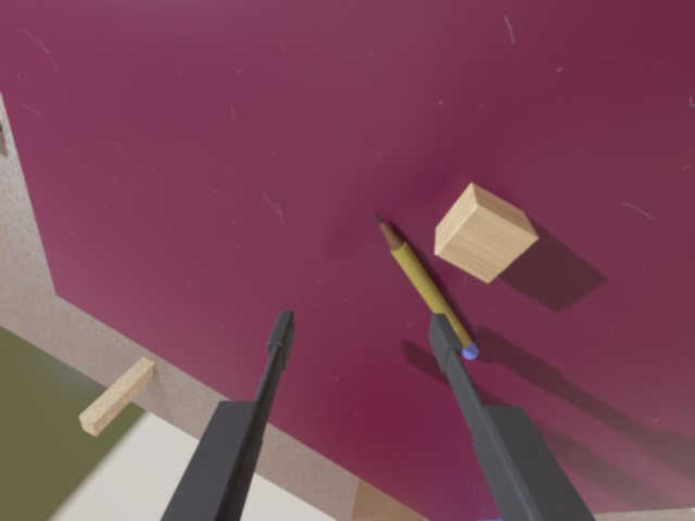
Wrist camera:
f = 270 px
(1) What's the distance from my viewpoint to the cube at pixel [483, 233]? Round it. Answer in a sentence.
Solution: It's 12 cm away.
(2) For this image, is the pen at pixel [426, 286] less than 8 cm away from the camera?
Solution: no
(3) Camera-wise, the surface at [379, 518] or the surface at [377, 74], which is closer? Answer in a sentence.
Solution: That would be the surface at [377, 74].
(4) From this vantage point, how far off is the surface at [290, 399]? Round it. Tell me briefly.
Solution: Roughly 33 cm.
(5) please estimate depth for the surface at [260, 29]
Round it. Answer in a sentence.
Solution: I'd estimate 13 cm.
